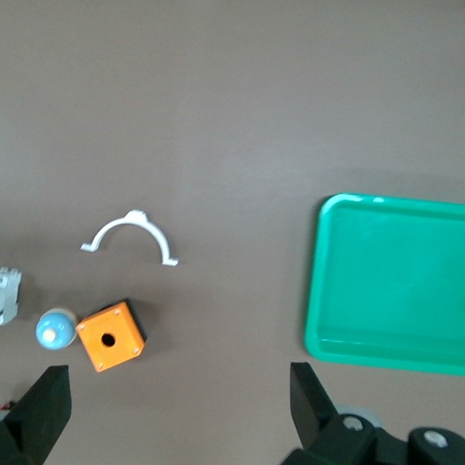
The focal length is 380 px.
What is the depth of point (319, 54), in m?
0.569
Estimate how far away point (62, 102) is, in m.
0.586
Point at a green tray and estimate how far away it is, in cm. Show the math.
Pixel: (412, 285)
Edge pixels: (407, 368), (424, 201)
Apparent span = sqrt((424 - 407)**2 + (368 - 201)**2) = 168 px
Real span ~ 26.1 cm
Distance from the camera = focal length * real span / apparent span = 380 * 26.1 / 168 = 59.0 cm
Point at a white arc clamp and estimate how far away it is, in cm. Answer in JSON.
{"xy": [137, 217], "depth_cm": 58.3}
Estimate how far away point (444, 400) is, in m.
0.606
